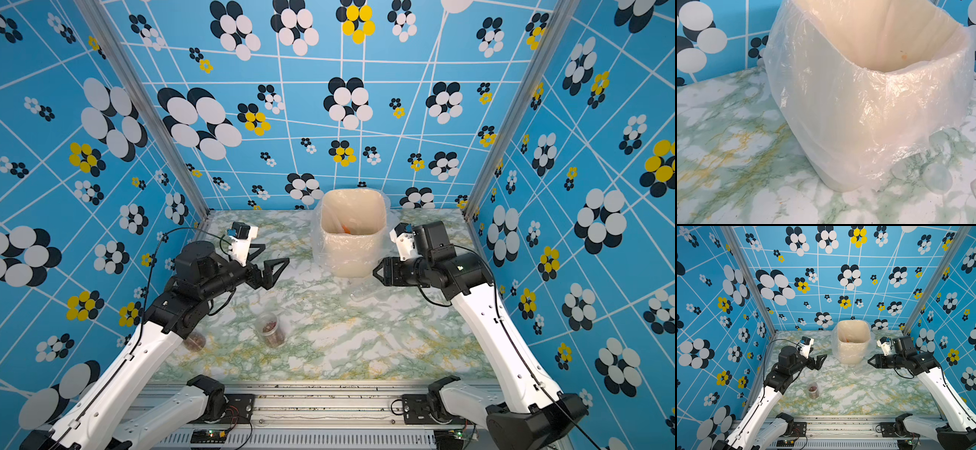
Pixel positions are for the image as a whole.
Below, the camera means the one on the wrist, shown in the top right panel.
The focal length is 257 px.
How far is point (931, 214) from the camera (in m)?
0.456
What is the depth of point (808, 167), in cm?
46.5
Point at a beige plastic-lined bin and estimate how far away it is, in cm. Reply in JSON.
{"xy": [876, 106], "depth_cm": 25.2}
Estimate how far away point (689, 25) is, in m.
0.491
